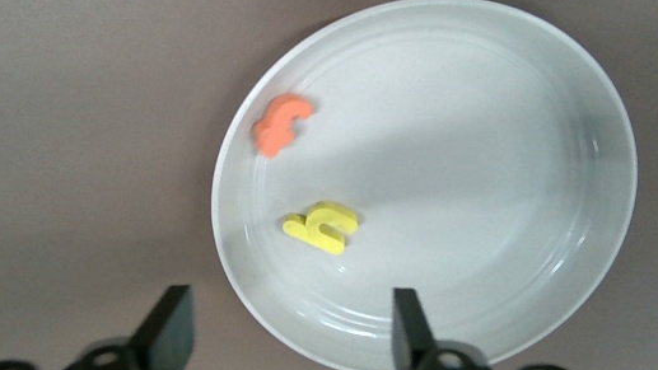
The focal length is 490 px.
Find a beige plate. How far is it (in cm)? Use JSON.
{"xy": [490, 154], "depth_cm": 24.1}
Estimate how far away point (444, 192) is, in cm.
24.8
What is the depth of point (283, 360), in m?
0.287
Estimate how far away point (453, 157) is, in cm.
24.1
